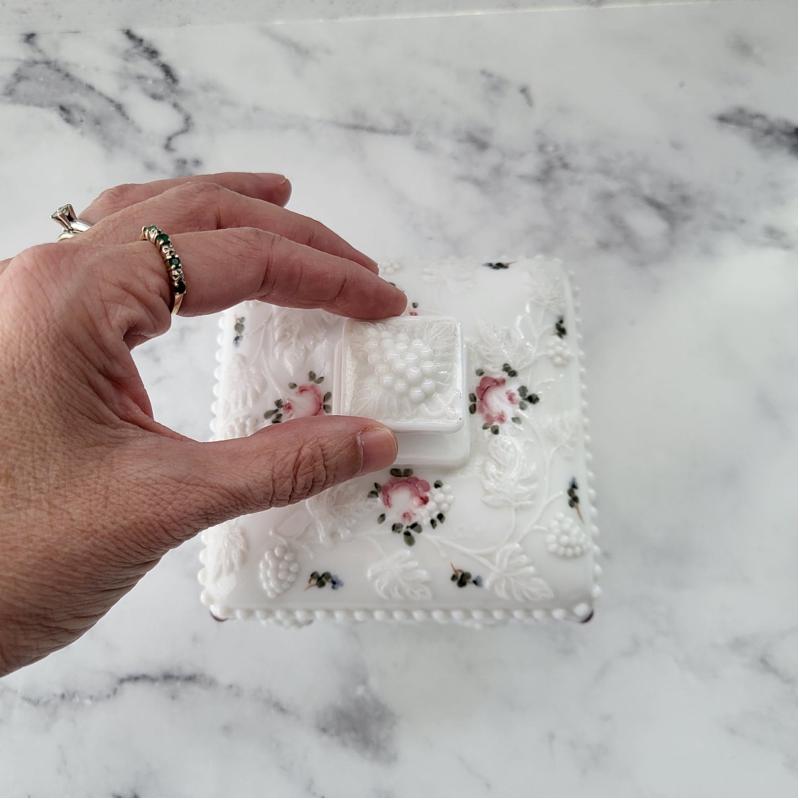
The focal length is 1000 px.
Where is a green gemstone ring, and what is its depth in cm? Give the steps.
Position in the image: (168, 262)
Opposite edges: (152, 224), (179, 308)
Size in pixels = √((179 − 152)² + (308 − 224)²) = 88 px
Actual size ≈ 2.1 cm
Depth = focal length × actual size ÷ size in pixels = 1000 × 2.1 ÷ 88 = 23.9 cm
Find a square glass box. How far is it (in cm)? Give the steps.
Position in the image: (452, 462)
Opposite edges: (212, 612), (579, 334)
Size in pixels = √((579 − 212)² + (612 − 334)²) = 460 px
Actual size ≈ 11.8 cm
Depth = focal length × actual size ÷ size in pixels = 1000 × 11.8 ÷ 460 = 25.7 cm
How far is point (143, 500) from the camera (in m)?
0.217
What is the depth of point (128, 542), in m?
0.218
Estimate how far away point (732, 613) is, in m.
0.314
